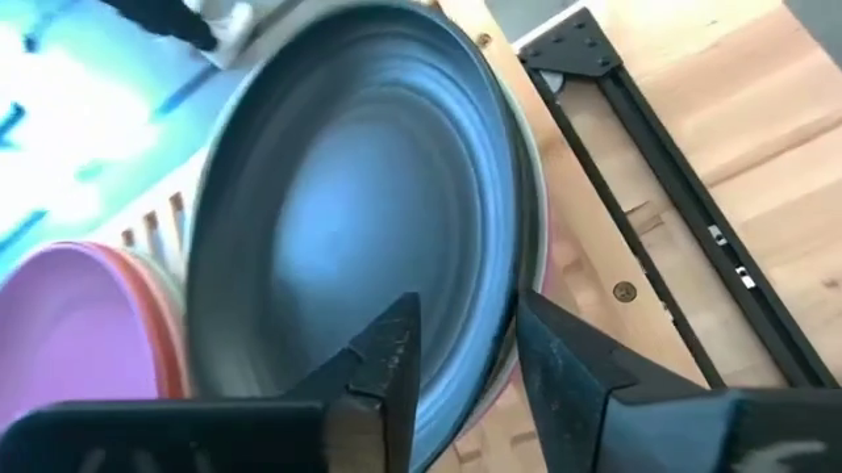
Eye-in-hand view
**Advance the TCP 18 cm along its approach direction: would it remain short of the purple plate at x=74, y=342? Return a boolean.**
False

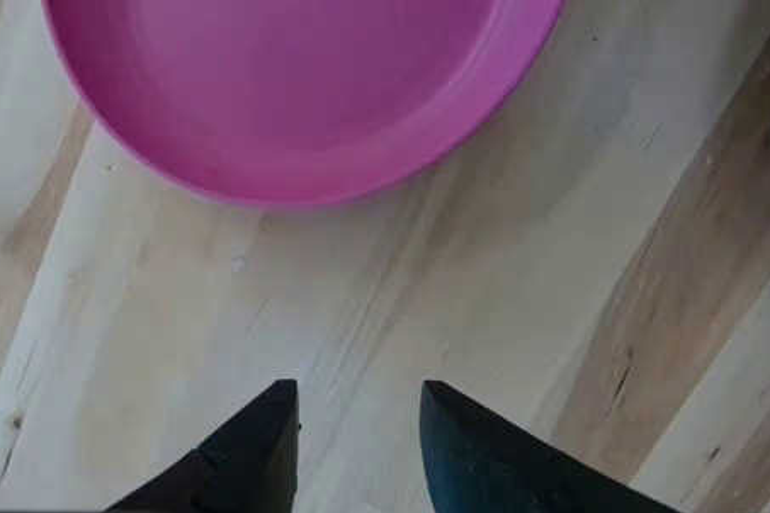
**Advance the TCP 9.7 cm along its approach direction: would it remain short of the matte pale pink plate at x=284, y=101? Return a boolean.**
True

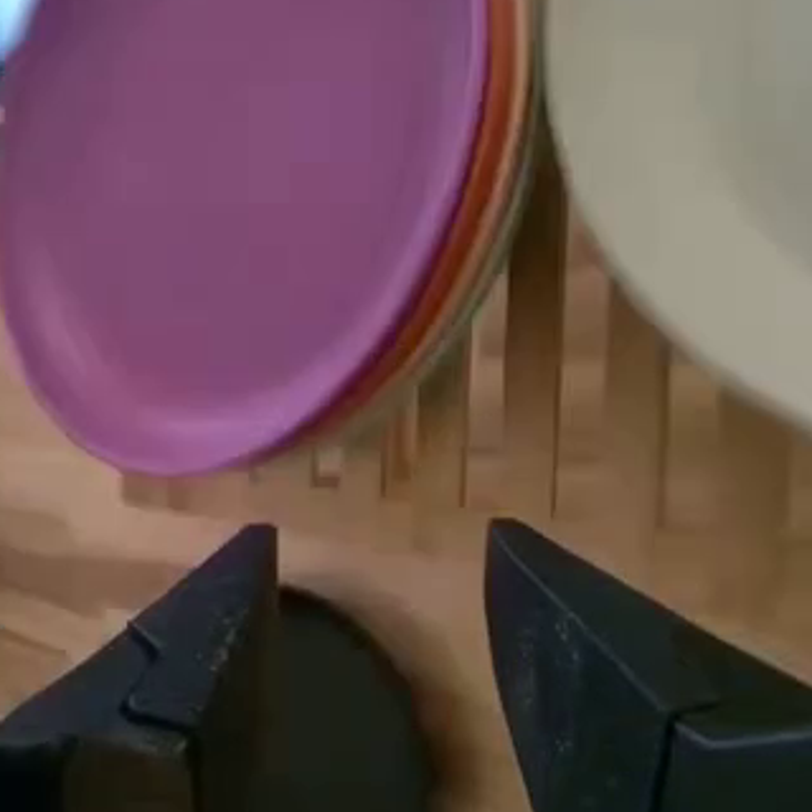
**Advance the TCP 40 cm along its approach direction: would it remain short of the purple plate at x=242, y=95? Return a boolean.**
False

